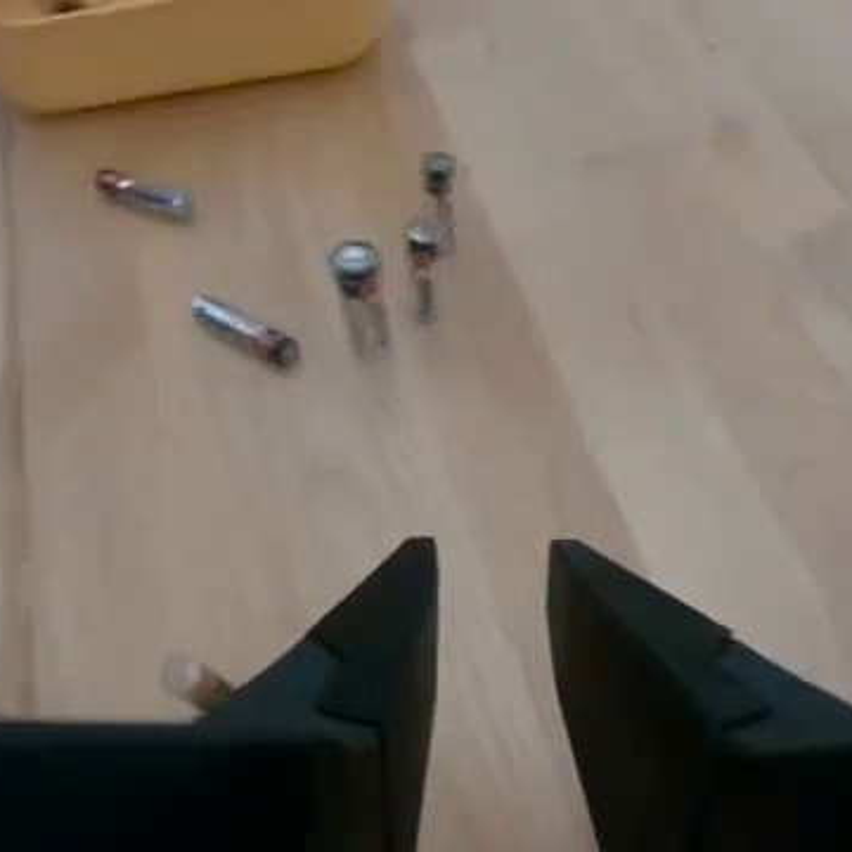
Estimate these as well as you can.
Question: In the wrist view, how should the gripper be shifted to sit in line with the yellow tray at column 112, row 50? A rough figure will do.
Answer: Left by 0.14 m, up by 0.09 m

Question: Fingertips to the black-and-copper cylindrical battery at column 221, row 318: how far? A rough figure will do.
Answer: 0.20 m

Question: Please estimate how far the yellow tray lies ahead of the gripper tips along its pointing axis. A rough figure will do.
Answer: 0.26 m

